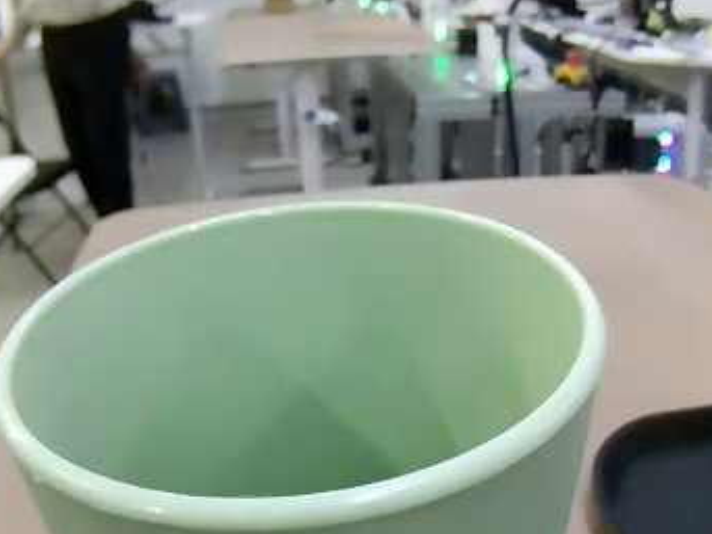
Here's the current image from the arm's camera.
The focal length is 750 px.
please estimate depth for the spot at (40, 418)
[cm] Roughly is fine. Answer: 9 centimetres
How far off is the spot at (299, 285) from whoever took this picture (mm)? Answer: 126 millimetres
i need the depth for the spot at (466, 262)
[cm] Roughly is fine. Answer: 11 centimetres
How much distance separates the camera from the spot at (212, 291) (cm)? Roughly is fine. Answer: 12 centimetres
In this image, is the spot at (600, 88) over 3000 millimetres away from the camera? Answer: no
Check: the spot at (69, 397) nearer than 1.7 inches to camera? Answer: no
